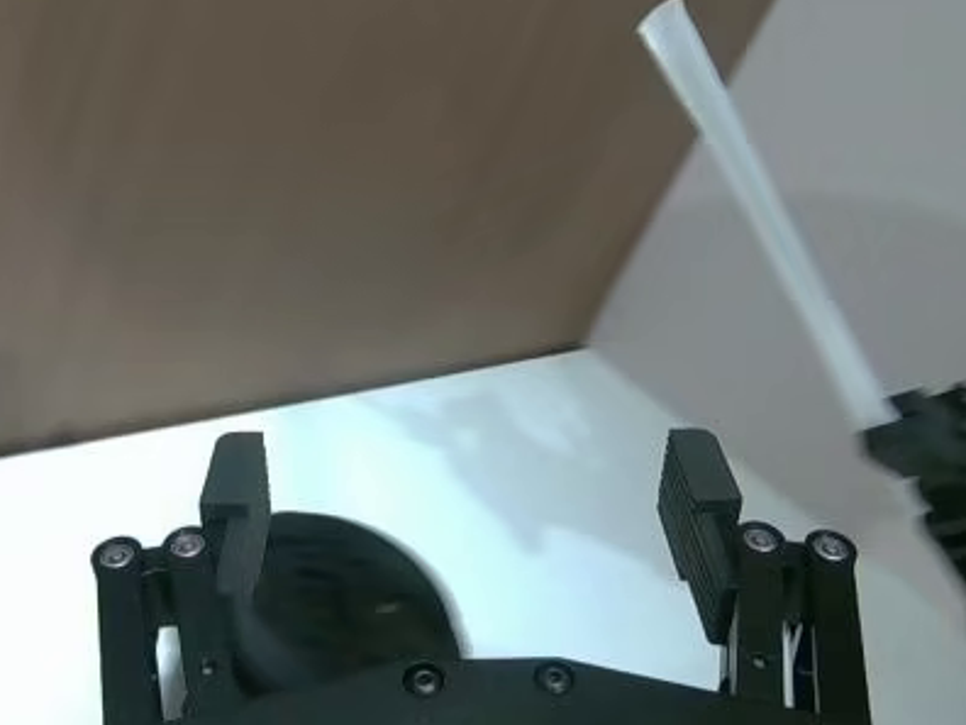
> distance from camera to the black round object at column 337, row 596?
approx. 0.280 metres
